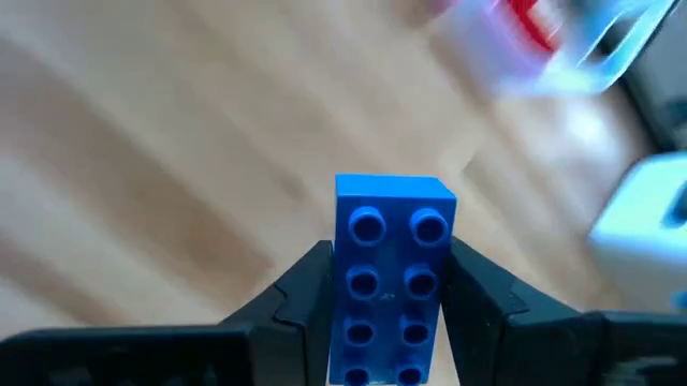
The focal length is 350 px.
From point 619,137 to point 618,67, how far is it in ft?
0.525

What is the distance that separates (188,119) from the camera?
0.187 meters

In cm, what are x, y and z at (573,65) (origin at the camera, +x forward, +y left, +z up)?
(30.0, -19.4, 11.2)

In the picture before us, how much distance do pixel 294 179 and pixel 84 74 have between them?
4.58 inches

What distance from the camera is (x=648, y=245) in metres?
0.283

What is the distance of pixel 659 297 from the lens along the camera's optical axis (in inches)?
12.73

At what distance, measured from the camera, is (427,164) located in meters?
0.248

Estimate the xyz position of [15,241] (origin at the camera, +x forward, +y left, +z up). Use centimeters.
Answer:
(16.1, 15.6, -2.2)

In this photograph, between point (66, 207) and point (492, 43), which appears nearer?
point (66, 207)

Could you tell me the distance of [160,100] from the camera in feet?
0.594

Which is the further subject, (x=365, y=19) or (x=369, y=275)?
(x=365, y=19)

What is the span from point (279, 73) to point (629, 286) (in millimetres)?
386

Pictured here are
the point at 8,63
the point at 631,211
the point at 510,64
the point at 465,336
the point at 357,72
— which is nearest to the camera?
the point at 465,336

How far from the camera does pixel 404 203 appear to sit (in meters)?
0.084

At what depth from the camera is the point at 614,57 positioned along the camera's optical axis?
21.6 centimetres

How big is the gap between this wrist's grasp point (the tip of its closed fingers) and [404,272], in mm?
21

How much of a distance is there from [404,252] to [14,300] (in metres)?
0.189

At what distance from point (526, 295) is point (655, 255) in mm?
305

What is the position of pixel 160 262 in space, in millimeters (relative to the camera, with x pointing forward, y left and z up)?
(184, 101, -36)

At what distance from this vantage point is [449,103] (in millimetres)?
253

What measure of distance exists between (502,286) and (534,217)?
0.829 ft

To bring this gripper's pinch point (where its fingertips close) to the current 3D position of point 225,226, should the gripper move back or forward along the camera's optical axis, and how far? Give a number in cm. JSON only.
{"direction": "forward", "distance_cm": 8.8}

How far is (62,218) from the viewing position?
16.7 cm

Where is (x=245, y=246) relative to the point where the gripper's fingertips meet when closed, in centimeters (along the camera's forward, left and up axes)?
(9.2, 7.1, -1.1)

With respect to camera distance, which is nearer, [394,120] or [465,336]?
[465,336]

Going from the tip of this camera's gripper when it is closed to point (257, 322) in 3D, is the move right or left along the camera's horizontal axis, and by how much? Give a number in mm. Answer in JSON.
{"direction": "left", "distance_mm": 26}

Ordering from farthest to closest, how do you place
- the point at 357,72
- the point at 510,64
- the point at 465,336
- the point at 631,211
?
the point at 631,211 → the point at 510,64 → the point at 357,72 → the point at 465,336
